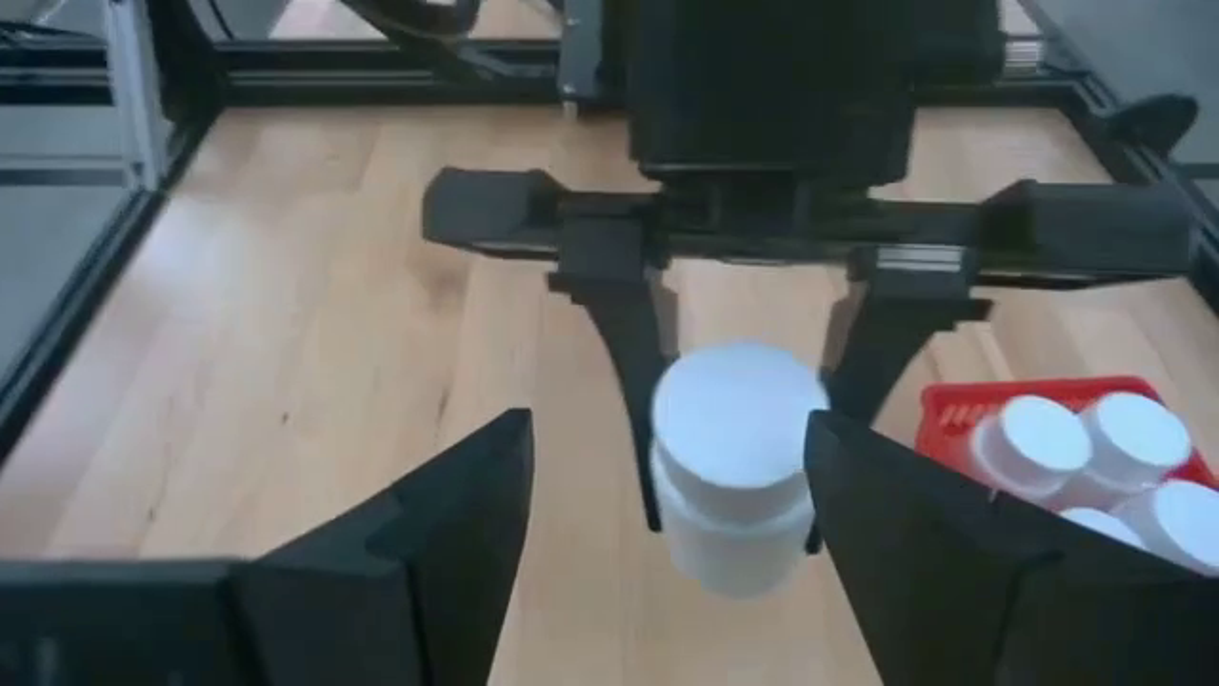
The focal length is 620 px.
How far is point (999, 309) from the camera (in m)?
0.39
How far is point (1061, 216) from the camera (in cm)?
13.6
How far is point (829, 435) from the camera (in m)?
0.09
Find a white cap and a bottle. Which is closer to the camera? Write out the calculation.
White cap: at (738, 391), depth ~ 13.1 cm
Bottle: at (1031, 446), depth ~ 25.7 cm
Compare the depths: 13.1 < 25.7
Answer: white cap
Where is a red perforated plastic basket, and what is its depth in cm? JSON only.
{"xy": [959, 403], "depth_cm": 29.7}
